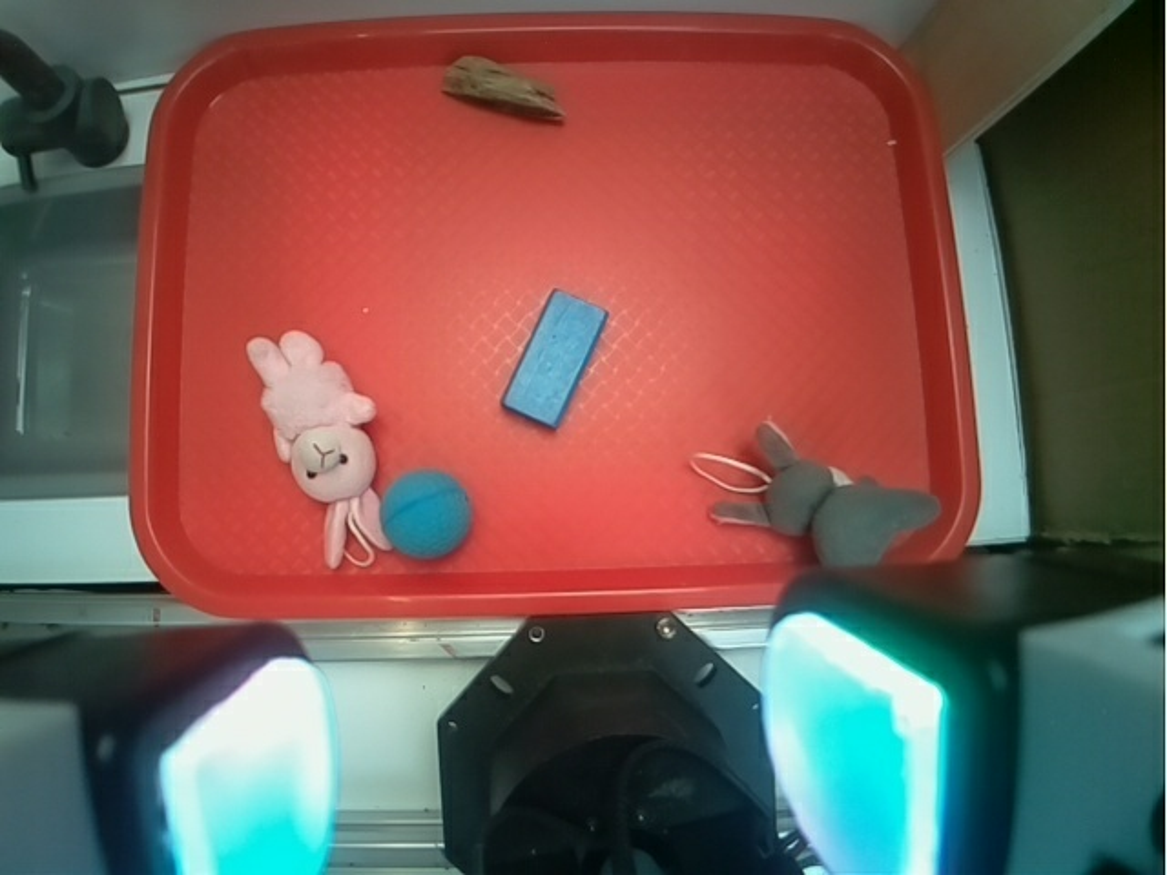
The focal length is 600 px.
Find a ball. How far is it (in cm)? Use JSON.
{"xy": [429, 514], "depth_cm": 25.0}
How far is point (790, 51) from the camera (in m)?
0.306
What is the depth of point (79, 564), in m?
0.282
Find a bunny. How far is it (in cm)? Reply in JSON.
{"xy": [321, 434], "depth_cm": 25.8}
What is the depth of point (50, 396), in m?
0.289
